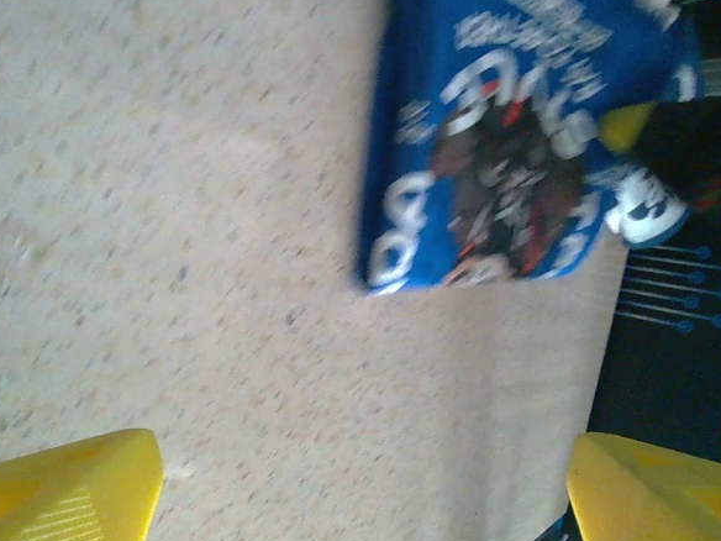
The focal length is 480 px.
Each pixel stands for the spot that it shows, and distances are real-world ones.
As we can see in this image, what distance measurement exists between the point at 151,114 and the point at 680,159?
0.306 metres

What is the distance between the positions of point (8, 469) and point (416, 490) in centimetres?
34.1

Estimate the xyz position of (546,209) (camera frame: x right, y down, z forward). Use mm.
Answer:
(131, -43, 341)

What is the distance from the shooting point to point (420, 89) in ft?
0.776

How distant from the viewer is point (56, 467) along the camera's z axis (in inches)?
2.85

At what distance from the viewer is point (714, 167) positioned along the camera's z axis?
11.36 inches

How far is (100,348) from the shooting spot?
6.81 inches

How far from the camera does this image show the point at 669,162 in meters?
0.306

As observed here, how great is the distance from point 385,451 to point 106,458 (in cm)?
27.2

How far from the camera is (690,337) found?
68.6 cm

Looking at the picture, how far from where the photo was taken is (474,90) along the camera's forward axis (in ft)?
0.866

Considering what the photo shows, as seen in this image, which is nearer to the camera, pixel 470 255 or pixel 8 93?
pixel 8 93

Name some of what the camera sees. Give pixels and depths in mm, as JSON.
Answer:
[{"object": "t-shirt", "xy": [505, 146], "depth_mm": 294}]

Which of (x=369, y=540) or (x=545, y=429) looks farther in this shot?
(x=545, y=429)

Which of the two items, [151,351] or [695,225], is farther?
[695,225]

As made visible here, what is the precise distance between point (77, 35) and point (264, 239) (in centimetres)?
10.2

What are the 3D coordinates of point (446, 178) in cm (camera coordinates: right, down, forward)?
(4.7, -5.1, 26.6)

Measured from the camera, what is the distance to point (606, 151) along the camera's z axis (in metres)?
0.359
